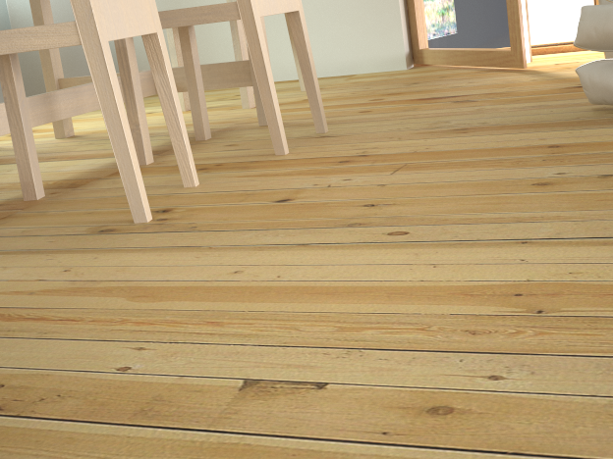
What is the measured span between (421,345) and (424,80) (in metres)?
2.83

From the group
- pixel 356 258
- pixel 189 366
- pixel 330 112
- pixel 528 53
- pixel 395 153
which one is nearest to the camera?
pixel 189 366

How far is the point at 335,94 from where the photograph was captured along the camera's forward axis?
12.1 ft

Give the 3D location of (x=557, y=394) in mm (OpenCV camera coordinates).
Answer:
(256, 168, 894)

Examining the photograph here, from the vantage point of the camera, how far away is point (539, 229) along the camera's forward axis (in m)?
1.44

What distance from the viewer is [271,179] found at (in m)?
2.13

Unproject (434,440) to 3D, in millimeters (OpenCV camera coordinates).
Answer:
(122, 200, 845)

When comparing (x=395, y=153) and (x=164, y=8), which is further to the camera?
(x=164, y=8)

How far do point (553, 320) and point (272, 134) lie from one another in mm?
1465

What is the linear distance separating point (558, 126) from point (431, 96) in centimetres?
96

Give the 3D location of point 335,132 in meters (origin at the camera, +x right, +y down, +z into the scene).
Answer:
(0.09, -0.30, 2.69)

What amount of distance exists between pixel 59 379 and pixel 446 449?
1.74 feet

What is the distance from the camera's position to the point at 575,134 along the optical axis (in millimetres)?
2160

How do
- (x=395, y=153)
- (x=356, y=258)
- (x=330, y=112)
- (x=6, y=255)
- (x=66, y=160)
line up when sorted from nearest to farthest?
(x=356, y=258), (x=6, y=255), (x=395, y=153), (x=66, y=160), (x=330, y=112)

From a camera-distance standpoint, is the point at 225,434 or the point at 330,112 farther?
the point at 330,112

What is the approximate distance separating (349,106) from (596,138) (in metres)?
1.32

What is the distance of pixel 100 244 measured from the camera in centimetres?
175

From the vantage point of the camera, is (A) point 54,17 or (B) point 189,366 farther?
(A) point 54,17

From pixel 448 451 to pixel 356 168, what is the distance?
135 cm

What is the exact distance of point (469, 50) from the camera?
12.9ft

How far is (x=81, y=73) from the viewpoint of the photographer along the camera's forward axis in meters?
4.76

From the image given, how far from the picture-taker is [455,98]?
121 inches

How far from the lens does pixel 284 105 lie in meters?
3.55
